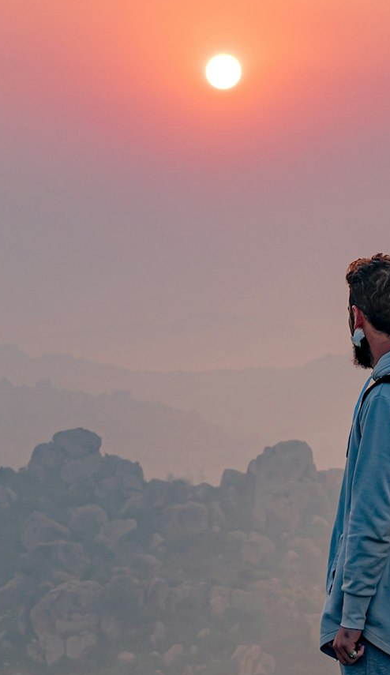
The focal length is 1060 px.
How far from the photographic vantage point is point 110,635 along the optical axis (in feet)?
256

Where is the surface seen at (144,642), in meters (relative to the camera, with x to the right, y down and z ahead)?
(-3.88, 22.93, 77.86)

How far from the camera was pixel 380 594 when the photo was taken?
4.08 metres

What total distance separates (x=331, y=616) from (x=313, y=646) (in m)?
76.8

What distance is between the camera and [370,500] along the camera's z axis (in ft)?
13.3

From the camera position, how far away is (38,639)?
252 feet

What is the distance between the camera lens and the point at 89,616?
3070 inches

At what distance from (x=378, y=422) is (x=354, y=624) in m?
0.80

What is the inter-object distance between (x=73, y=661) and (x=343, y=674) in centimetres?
7645

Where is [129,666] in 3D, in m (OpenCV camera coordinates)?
(-4.84, 23.91, 75.03)

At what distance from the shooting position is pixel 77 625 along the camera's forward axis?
77.5m

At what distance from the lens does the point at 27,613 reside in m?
78.2

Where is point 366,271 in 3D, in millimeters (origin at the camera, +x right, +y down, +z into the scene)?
(698, -265, 4315)

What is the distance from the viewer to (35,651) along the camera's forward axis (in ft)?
252

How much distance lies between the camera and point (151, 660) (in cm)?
7647
